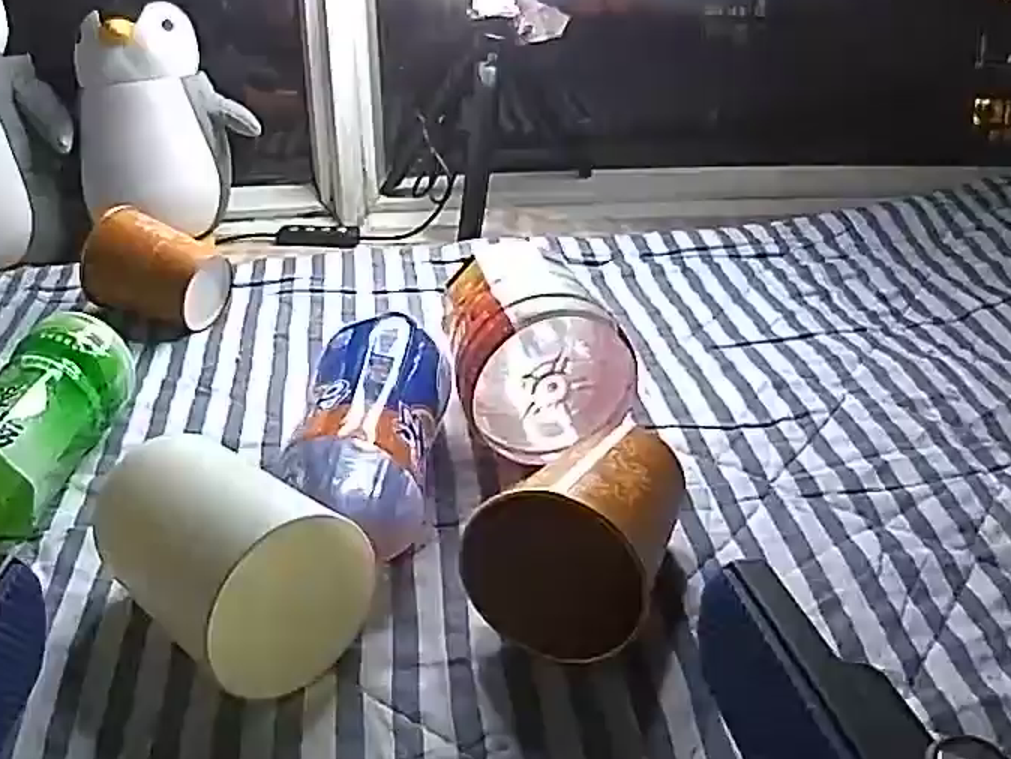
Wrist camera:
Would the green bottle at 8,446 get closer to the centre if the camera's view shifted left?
yes
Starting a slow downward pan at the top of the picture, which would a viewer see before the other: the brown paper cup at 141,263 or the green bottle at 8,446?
the brown paper cup
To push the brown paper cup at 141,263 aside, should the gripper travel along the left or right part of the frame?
left
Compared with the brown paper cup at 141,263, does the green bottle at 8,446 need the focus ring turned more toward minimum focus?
yes
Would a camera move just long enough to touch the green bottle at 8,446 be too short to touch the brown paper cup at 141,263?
yes
